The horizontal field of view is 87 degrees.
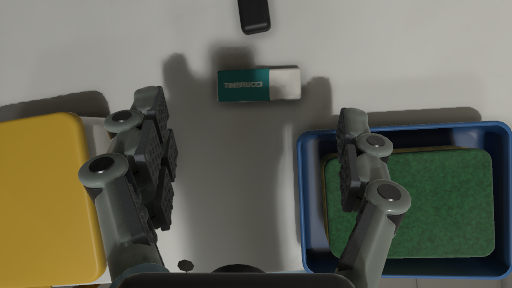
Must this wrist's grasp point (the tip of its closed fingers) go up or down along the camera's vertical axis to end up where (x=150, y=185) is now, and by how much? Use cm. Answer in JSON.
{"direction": "down", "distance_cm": 2.5}

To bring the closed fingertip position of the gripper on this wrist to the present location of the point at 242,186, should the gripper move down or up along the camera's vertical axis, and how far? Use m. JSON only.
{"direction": "down", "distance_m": 0.043}

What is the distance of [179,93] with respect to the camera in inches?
8.47

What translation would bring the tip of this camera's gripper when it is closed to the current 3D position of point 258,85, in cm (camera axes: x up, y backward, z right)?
(3.3, -4.9, 0.3)

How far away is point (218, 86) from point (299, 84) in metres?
0.059

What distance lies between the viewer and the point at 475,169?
157mm

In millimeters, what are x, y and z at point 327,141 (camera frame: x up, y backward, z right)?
(2, -199, 53)

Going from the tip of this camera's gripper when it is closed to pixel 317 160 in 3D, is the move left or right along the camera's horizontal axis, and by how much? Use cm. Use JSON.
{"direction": "right", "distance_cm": 4.7}

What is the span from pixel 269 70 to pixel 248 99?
0.084ft

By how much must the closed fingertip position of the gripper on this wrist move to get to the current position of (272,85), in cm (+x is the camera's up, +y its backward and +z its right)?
(3.3, -4.8, 1.3)

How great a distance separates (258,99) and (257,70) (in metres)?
0.021

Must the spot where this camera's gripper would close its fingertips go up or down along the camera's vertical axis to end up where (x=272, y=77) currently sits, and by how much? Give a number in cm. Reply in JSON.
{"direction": "up", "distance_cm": 3.8}

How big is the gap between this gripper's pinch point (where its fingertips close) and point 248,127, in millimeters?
64

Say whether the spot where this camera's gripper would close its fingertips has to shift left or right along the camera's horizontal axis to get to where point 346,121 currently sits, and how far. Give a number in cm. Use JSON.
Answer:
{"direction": "right", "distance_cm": 4.5}

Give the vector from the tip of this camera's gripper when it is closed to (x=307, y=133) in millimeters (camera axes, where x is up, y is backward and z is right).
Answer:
(-2, -34, 35)

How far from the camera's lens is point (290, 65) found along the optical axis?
203mm

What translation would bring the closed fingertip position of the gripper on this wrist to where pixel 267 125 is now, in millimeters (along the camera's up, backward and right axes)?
(5, -62, 10)

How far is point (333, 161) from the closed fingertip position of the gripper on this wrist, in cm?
5.7

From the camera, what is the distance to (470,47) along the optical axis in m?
0.186

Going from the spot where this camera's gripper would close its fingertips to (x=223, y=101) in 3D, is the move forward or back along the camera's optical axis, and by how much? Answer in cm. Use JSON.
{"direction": "forward", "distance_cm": 5.5}
